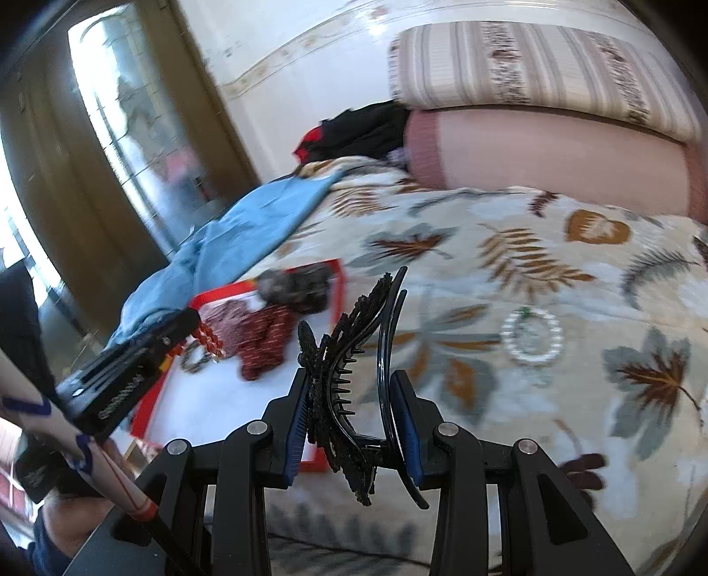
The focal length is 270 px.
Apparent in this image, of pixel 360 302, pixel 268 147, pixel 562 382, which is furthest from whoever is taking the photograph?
pixel 268 147

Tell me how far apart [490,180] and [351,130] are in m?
0.455

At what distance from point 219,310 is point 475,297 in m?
0.318

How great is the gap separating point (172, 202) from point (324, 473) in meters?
1.167

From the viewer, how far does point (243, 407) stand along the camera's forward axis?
0.834 ft

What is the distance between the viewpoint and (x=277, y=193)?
71.0 cm

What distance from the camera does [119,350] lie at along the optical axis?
0.152 metres

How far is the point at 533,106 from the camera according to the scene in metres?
0.328

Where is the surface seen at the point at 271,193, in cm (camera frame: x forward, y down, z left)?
(71.5, -32.1, 22.3)

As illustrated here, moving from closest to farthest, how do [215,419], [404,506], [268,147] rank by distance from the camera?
[404,506], [215,419], [268,147]

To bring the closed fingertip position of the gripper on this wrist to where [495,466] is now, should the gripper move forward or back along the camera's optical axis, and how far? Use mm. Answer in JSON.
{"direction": "back", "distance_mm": 70}

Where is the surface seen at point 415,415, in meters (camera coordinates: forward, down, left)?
(0.080, 0.035, -0.021)

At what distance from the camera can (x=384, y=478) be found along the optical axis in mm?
174

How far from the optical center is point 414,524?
0.458 ft

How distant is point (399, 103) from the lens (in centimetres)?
48.0

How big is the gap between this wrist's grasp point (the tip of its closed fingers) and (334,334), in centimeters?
2.7

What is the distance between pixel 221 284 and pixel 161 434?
284mm

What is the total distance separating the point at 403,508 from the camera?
0.152m

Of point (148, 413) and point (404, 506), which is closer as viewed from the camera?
point (404, 506)

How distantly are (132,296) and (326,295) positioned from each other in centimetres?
59.1

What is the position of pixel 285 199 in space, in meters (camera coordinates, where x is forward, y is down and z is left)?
(0.678, -0.286, 0.173)

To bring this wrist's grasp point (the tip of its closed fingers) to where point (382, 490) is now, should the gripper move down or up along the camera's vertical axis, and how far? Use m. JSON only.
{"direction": "down", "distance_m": 0.100}

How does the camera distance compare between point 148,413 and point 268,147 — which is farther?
point 268,147

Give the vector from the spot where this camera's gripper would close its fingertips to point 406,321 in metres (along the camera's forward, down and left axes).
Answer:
(0.158, -0.020, -0.061)

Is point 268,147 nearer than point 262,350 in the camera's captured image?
No

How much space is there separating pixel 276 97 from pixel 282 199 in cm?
65.0

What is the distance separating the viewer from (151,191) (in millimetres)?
815
